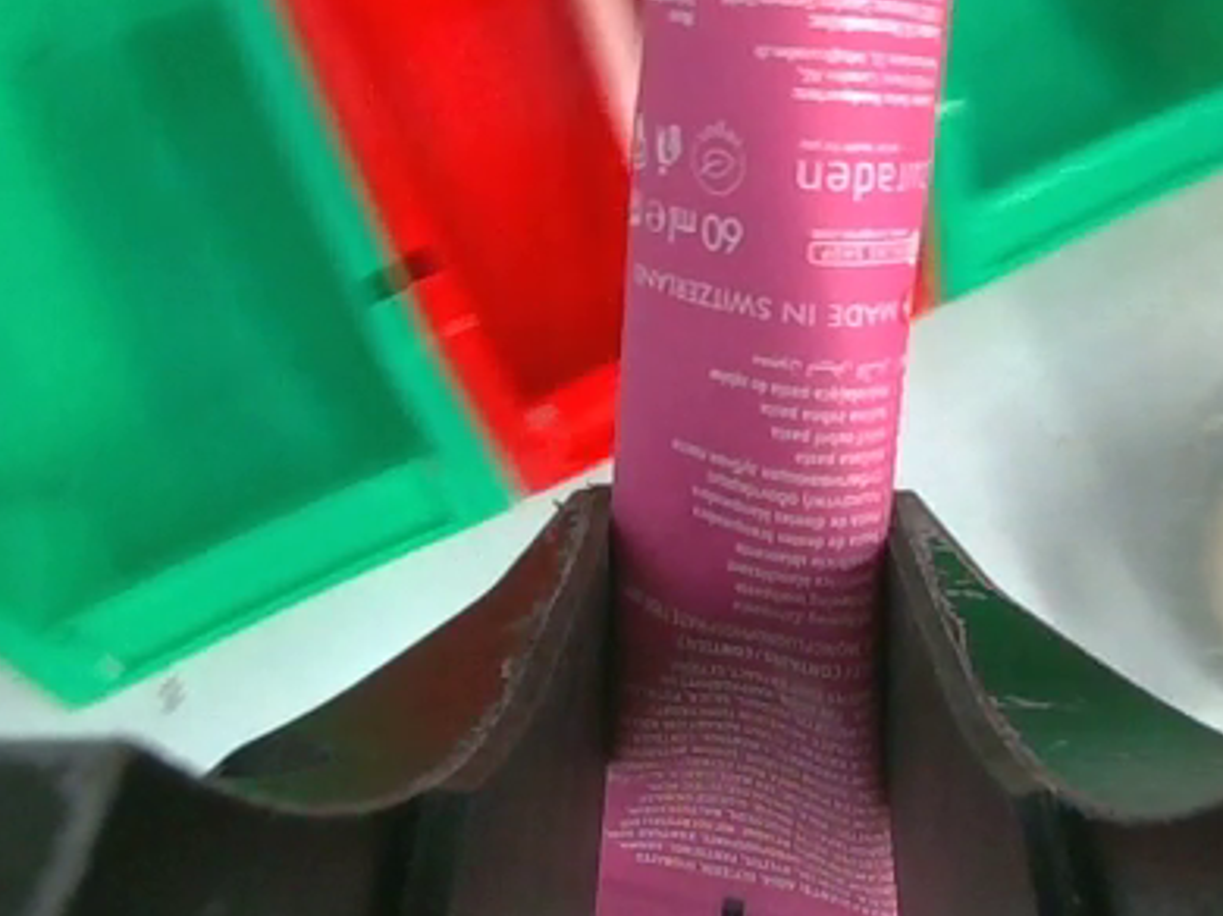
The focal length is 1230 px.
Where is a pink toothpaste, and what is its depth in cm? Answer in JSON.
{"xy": [776, 214], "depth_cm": 11.3}
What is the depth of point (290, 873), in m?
0.05
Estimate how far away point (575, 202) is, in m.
0.35
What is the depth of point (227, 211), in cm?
34.6
